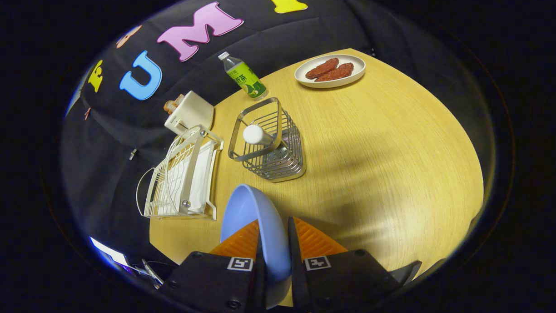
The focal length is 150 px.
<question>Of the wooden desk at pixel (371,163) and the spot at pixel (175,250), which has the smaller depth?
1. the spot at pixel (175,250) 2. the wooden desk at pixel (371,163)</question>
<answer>2</answer>
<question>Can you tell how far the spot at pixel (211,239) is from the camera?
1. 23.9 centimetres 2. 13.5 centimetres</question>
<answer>1</answer>
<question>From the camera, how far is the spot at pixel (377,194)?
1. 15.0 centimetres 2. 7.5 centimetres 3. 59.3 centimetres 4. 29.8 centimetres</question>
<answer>1</answer>
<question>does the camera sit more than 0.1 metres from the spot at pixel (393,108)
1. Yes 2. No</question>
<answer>1</answer>
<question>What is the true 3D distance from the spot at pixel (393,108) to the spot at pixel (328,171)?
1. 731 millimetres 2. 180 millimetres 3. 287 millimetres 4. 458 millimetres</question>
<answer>2</answer>
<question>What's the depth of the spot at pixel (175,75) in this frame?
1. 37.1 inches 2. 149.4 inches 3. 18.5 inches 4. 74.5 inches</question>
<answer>3</answer>
